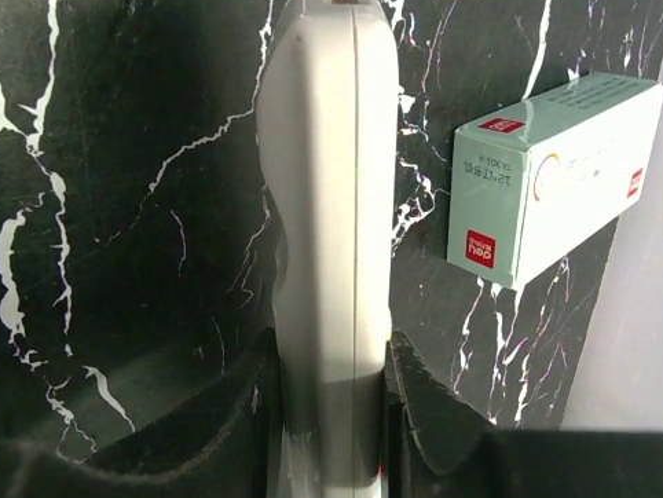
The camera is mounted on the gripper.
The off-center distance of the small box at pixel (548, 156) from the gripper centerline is 7.1 centimetres to the right.
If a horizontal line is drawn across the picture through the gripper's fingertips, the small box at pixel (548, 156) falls above it.
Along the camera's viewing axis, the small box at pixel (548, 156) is 20.1 centimetres out.
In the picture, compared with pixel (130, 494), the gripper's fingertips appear higher.
